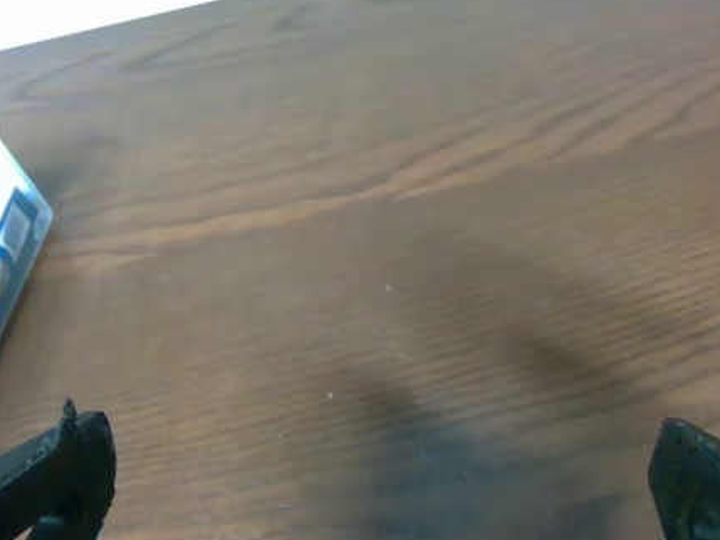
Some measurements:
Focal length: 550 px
farther from camera: the point at column 630, row 98 or the point at column 579, row 490?
point at column 630, row 98
Can you tell how far the point at column 73, row 153 is from the camera? I need it in cm.
40.6
Check if the point at column 675, row 114 is closer to camera than the point at column 534, row 446. Answer yes or no.
no
Okay, the point at column 118, row 405 versus the point at column 225, row 39: which one's closer to the camera?
point at column 118, row 405
